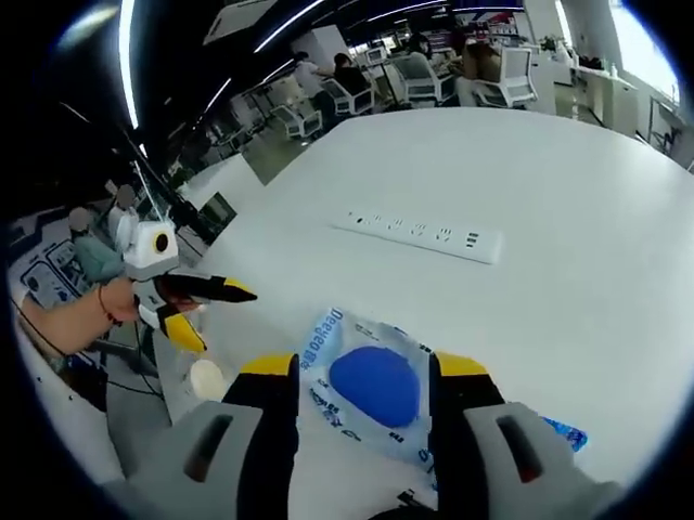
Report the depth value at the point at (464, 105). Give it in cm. 179.3cm, roughly.
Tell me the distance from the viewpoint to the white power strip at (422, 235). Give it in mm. Close to 337mm.
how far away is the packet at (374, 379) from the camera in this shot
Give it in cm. Maybe 21.6cm.
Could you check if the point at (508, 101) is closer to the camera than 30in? no
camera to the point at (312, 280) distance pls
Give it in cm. It's 36.7cm away.
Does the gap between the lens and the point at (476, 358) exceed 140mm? yes
